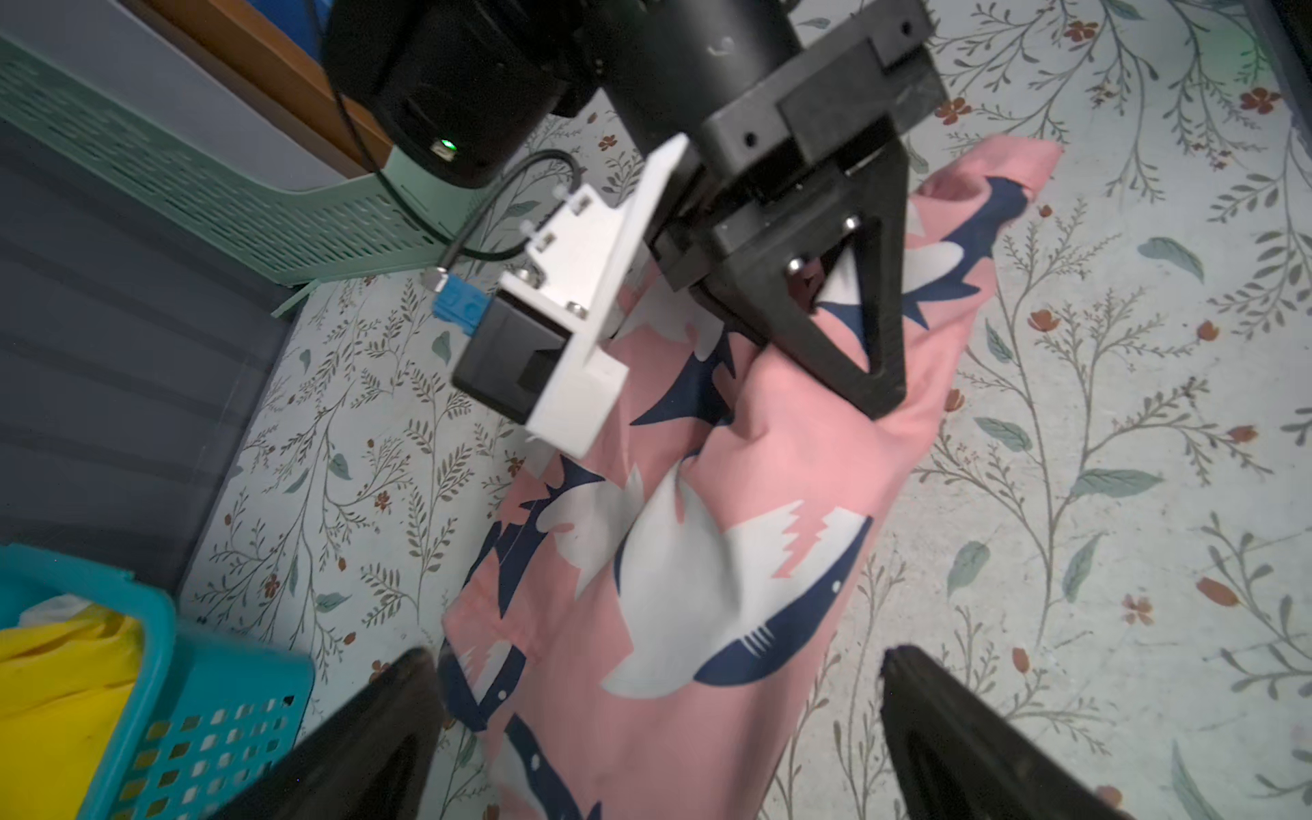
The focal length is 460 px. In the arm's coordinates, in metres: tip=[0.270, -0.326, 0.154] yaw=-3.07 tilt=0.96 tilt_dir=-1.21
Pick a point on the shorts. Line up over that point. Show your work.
Shorts: at (717, 568)
Going straight down, the gripper lands at: (731, 655)
Gap right in the picture ≈ -0.002 m
Gap up in the picture ≈ 0.025 m
Picture right, in the arm's axes = (cos(yaw), sin(yaw)) = (cos(-3.07), sin(-3.07)) = (-0.997, -0.072)
Picture up, in the arm's axes = (-sin(yaw), cos(yaw)) = (0.072, -0.997)
Move = gap right × picture right + gap up × picture up = -0.002 × (-0.997, -0.072) + 0.025 × (0.072, -0.997) = (0.004, -0.025) m
Target = tip + move = (0.270, -0.326) + (0.004, -0.025) = (0.274, -0.351) m
Distance to move = √(0.004² + (-0.025)²) = 0.025 m
Lined up already (within 0.02 m)? 0.025 ≥ 0.02, so no
